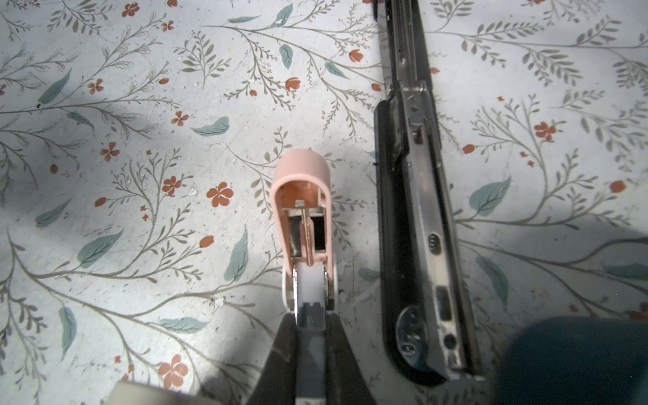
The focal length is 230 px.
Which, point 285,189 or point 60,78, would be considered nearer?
point 285,189

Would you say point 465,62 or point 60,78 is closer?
point 465,62

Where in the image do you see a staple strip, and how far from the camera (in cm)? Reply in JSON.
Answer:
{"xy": [311, 350], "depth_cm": 8.2}

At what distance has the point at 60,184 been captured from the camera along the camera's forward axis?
0.533 feet

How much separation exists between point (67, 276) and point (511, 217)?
27.6cm

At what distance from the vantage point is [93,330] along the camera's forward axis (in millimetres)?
134

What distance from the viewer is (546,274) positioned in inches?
4.93

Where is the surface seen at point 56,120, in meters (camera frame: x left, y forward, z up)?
(0.201, 0.178, 0.056)

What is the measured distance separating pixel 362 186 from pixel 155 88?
177 millimetres

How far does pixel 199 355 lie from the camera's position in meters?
0.126

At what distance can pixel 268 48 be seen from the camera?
0.183 m

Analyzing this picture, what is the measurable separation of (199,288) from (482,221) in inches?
6.82

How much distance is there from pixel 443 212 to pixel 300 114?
4.35 inches

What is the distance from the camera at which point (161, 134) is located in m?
0.168

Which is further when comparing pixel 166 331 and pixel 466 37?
pixel 466 37

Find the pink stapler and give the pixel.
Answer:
(301, 175)

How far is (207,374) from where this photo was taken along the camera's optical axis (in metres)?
0.123

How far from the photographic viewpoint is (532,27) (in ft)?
0.561

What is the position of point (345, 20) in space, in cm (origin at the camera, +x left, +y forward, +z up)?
(-2.7, 18.6, 13.5)
